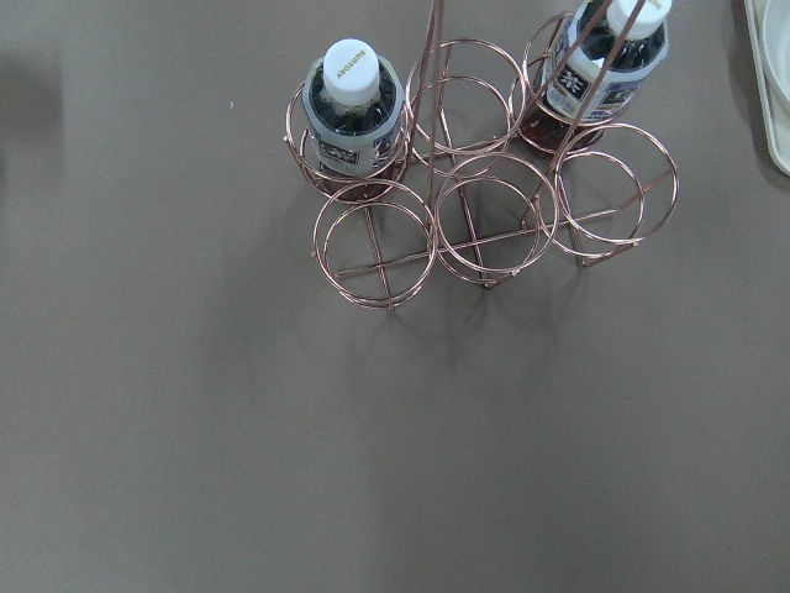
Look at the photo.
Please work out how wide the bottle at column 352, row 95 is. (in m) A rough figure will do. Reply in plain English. From the image, the width of the bottle at column 352, row 95 is estimated at 0.06 meters.
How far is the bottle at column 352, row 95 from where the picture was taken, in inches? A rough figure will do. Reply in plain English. The estimated depth of the bottle at column 352, row 95 from the camera is 12 inches.
